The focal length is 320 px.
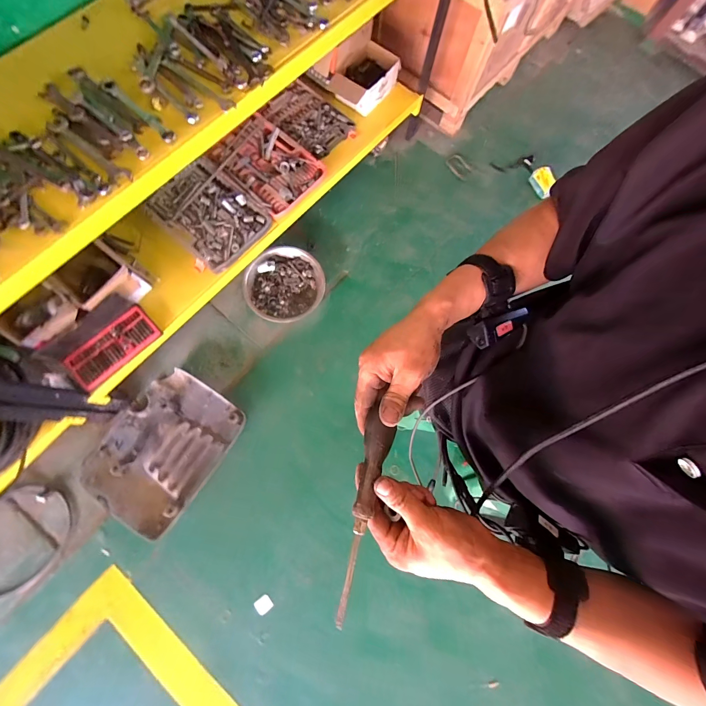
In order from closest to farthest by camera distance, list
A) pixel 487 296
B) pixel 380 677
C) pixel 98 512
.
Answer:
pixel 487 296
pixel 380 677
pixel 98 512

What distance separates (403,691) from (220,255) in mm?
1682

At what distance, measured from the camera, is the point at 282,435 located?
4.335 ft

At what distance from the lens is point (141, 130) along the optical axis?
0.74 m

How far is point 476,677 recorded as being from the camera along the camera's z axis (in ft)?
3.74

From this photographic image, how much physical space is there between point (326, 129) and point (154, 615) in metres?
2.01

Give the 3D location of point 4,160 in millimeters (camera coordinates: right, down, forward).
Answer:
(-753, -415, 694)

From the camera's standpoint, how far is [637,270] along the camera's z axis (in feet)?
0.74

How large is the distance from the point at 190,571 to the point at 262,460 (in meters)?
0.47

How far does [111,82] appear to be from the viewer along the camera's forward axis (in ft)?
2.45

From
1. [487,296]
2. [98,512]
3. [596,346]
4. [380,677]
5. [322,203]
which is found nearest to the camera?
[596,346]

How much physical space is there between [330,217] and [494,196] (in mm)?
869

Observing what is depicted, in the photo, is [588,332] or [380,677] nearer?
[588,332]

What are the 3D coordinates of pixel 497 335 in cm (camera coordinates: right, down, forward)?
(16.8, -2.1, 37.3)

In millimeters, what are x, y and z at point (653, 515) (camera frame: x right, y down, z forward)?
(223, 120, 238)

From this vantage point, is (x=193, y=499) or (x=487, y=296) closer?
(x=487, y=296)

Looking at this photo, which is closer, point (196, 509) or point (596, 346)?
point (596, 346)

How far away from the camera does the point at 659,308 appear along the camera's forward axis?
0.21 m

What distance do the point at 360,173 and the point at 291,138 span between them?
440mm

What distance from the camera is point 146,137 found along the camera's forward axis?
0.74m

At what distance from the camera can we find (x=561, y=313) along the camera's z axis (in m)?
0.30

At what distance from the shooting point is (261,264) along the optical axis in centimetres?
143.0

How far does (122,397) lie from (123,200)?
902 millimetres
